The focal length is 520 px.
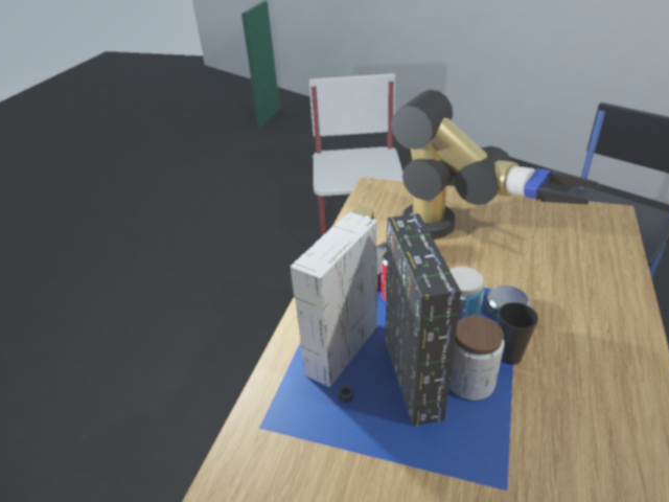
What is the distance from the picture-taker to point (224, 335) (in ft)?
7.784

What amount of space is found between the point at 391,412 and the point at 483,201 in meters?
0.558

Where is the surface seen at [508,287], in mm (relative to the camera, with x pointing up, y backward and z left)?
(-77, -1110, -371)

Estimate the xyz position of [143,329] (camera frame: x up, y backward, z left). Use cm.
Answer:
(-36.9, -242.6, 88.9)

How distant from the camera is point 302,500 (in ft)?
2.623

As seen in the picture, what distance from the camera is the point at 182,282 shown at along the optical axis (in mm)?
2685

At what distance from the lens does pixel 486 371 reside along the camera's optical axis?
87.8cm

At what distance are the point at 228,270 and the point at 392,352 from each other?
1.886m

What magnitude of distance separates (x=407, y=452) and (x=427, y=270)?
1.046 feet

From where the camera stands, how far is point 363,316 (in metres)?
1.002

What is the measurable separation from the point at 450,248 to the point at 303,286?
560 millimetres

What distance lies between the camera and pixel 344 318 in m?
0.929

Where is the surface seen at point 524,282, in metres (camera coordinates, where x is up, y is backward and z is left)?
(-0.072, -1.170, -0.427)

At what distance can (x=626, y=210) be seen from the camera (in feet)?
4.514

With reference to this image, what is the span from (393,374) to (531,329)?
26.2cm

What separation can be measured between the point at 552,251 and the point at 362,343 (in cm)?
54.8

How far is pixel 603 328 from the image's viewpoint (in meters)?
1.048

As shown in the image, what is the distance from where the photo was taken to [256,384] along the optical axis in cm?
98.1
